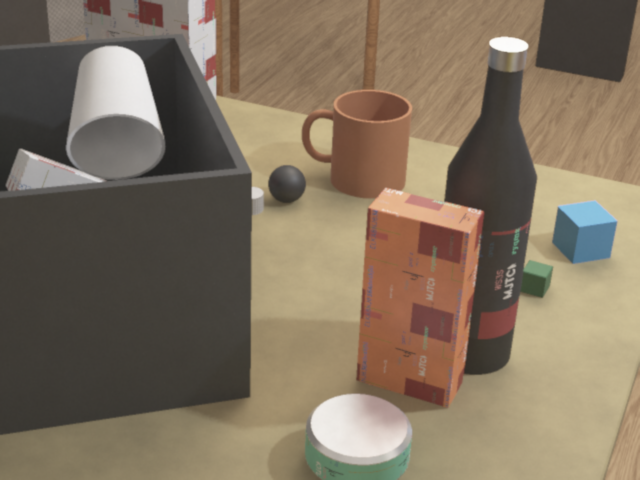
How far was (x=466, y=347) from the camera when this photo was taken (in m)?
1.004

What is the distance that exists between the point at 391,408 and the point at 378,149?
418 millimetres

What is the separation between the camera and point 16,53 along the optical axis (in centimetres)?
108.4

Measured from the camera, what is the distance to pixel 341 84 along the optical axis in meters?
3.376

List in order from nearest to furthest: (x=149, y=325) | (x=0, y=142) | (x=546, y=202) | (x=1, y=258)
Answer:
(x=1, y=258) → (x=149, y=325) → (x=0, y=142) → (x=546, y=202)

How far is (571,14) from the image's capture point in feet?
11.227

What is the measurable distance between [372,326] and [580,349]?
0.220 meters

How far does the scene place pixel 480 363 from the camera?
3.381 feet

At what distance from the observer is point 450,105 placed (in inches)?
128.97

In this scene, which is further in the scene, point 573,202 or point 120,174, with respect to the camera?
point 573,202

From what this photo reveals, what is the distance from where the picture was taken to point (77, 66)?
1107 mm

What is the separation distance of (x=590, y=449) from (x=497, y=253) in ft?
0.590

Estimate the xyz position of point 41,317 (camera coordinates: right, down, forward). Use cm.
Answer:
(-21.8, 6.1, 89.8)

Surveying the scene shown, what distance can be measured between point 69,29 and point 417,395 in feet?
9.345

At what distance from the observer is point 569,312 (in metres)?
1.129

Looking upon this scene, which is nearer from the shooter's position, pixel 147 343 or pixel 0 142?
pixel 147 343

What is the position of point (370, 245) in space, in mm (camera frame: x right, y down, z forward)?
(42, 5, 948)
